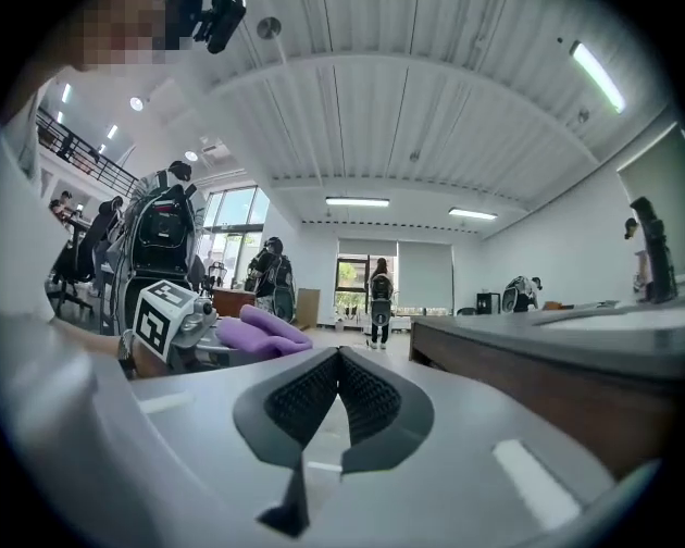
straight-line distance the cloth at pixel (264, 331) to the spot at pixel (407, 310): 4.81 meters
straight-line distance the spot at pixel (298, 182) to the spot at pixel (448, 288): 4.85 meters
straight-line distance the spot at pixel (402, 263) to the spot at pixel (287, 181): 3.70 meters
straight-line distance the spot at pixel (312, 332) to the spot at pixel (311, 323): 0.68 meters
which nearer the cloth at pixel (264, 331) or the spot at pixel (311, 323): The cloth at pixel (264, 331)
